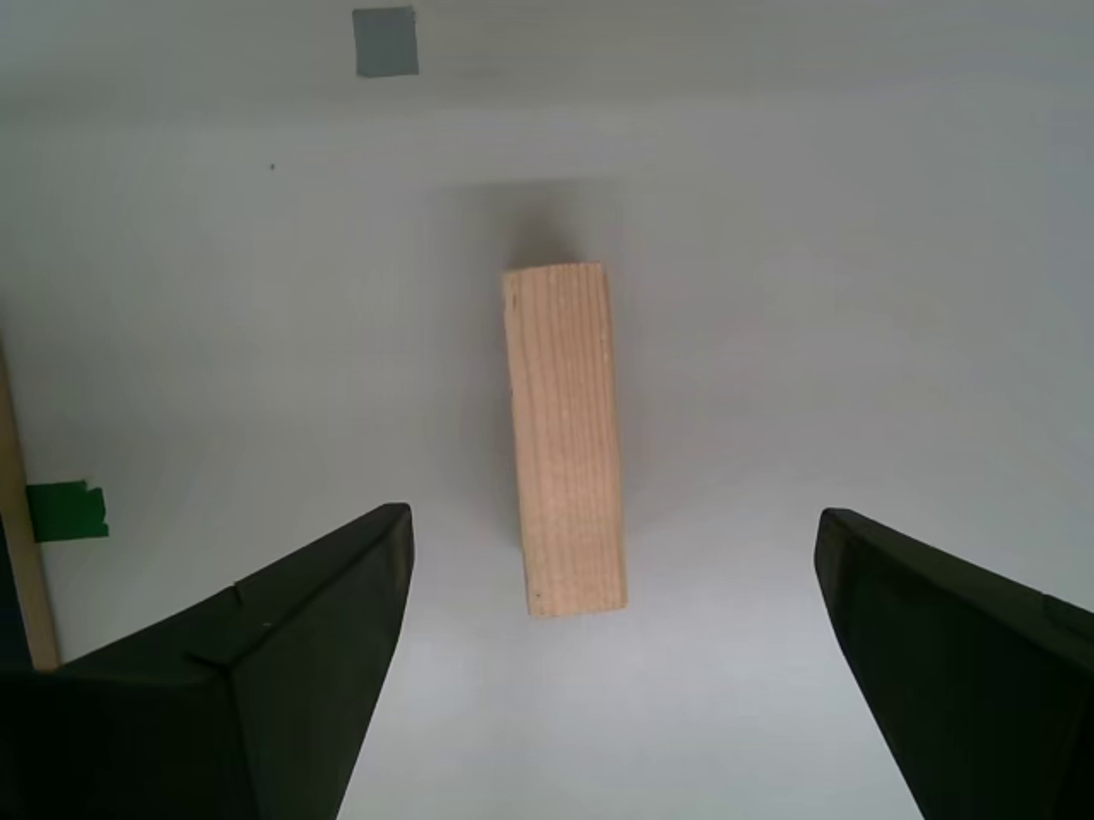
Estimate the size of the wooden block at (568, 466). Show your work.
Physical size ≈ 12.1 cm
Edge pixels: (553, 267), (580, 613)
Apparent size = sqrt((580 - 553)^2 + (613 - 267)^2) = 347 px
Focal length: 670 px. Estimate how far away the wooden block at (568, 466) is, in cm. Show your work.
Distance from the camera = focal length * physical size / apparent size = 670 * 12.1 / 347 = 23.4 cm
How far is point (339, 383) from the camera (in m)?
0.283
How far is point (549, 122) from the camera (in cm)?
27.0
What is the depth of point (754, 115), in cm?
27.5
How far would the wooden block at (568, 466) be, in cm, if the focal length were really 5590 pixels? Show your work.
Distance from the camera = focal length * physical size / apparent size = 5590 * 12.1 / 347 = 194.9 cm
